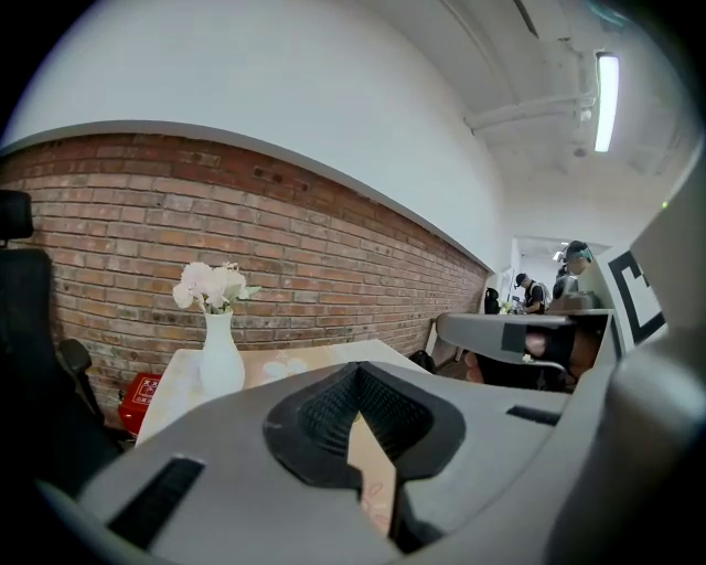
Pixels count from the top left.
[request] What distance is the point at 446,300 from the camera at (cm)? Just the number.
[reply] 158.1
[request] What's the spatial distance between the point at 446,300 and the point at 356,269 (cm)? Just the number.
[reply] 119.7
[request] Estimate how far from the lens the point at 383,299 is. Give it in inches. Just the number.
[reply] 40.5
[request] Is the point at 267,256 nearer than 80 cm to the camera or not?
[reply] Yes
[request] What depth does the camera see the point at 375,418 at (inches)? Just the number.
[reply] 3.3
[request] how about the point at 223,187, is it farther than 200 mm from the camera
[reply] Yes
